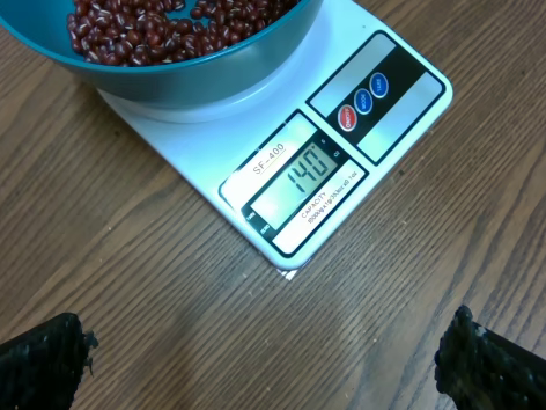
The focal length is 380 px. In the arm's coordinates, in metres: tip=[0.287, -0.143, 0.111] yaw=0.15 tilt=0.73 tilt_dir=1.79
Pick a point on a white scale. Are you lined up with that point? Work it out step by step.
White scale: pixel (285, 151)
Spot straight below the gripper: (281, 320)
Gap right in the picture: about 0.004 m
Gap up in the picture: about 0.092 m
Picture right, in the arm's axes = (cos(yaw), sin(yaw)) = (cos(0.15), sin(0.15)) = (0.989, 0.149)
Picture up, in the arm's axes = (-sin(yaw), cos(yaw)) = (-0.149, 0.989)
Move = gap right * picture right + gap up * picture up = 0.004 * (0.989, 0.149) + 0.092 * (-0.149, 0.989) = (-0.010, 0.092) m
Target = tip + move = (0.287, -0.143) + (-0.010, 0.092) = (0.277, -0.051) m
Length of the move = sqrt((-0.010)^2 + 0.092^2) = 0.093 m
Lined up (within 0.02 m)? 0.093 >= 0.02, so no
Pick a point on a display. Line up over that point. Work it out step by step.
Display: pixel (297, 180)
Spot straight below the gripper: (281, 320)
Gap right in the picture: about 0.011 m
Gap up in the picture: about 0.076 m
Picture right, in the arm's axes = (cos(yaw), sin(yaw)) = (cos(0.15), sin(0.15)) = (0.989, 0.149)
Picture up, in the arm's axes = (-sin(yaw), cos(yaw)) = (-0.149, 0.989)
Move = gap right * picture right + gap up * picture up = 0.011 * (0.989, 0.149) + 0.076 * (-0.149, 0.989) = (0.000, 0.077) m
Target = tip + move = (0.287, -0.143) + (0.000, 0.077) = (0.287, -0.066) m
Length of the move = sqrt(0.000^2 + 0.077^2) = 0.077 m
Lined up already (within 0.02 m)? 0.077 >= 0.02, so no
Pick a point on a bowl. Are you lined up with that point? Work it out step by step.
Bowl: pixel (190, 83)
Spot straight below the gripper: (281, 320)
Gap right in the picture: about -0.034 m
Gap up in the picture: about 0.096 m
Picture right, in the arm's axes = (cos(yaw), sin(yaw)) = (cos(0.15), sin(0.15)) = (0.989, 0.149)
Picture up, in the arm's axes = (-sin(yaw), cos(yaw)) = (-0.149, 0.989)
Move = gap right * picture right + gap up * picture up = -0.034 * (0.989, 0.149) + 0.096 * (-0.149, 0.989) = (-0.048, 0.090) m
Target = tip + move = (0.287, -0.143) + (-0.048, 0.090) = (0.239, -0.053) m
Length of the move = sqrt((-0.048)^2 + 0.090^2) = 0.102 m
Lined up (within 0.02 m)? 0.102 >= 0.02, so no
